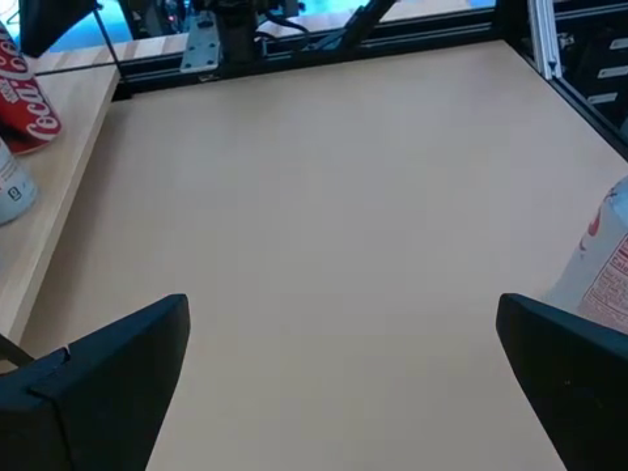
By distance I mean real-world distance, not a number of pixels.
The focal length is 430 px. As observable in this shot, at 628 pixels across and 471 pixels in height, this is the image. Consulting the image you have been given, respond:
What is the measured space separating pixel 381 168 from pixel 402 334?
19.7cm

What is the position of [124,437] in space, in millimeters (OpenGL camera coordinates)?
(-35, -37, -77)

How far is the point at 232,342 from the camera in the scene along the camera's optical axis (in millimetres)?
316

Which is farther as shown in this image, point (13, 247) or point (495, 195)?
point (495, 195)

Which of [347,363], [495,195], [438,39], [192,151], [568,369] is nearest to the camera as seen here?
[568,369]

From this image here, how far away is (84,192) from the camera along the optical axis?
0.460 metres

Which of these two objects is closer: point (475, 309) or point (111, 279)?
point (475, 309)

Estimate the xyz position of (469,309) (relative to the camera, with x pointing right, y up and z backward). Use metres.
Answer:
(0.116, -0.055, -0.319)

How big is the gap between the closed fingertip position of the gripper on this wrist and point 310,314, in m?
0.222

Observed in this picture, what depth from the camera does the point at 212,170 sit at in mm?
469

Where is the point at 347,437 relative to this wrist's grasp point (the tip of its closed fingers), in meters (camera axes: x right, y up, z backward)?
(0.013, -0.106, -0.153)

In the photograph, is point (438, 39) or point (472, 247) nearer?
point (472, 247)

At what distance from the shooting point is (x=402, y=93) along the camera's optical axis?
554 mm

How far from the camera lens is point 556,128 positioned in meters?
0.468

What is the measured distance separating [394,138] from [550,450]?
33.6 cm

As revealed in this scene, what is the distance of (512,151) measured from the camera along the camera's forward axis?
44.8cm

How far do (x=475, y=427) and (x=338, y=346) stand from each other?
10.2 cm

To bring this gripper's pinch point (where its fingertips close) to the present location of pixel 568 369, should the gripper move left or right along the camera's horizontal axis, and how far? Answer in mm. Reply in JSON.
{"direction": "right", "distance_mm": 42}

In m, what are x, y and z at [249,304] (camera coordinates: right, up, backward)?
(-0.052, -0.055, -0.339)

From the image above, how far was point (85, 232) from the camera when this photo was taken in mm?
415

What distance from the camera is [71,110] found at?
1.600 ft

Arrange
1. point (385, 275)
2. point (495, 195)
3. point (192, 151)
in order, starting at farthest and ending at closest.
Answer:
1. point (192, 151)
2. point (495, 195)
3. point (385, 275)

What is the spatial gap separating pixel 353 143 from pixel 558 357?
0.418m

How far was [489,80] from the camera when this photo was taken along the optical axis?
560 mm

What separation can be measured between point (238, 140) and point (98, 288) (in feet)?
0.772

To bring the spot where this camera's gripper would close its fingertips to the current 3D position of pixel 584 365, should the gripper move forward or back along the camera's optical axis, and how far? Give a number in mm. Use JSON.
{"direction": "back", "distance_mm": 30}

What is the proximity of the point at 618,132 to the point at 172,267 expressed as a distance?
1.534 ft
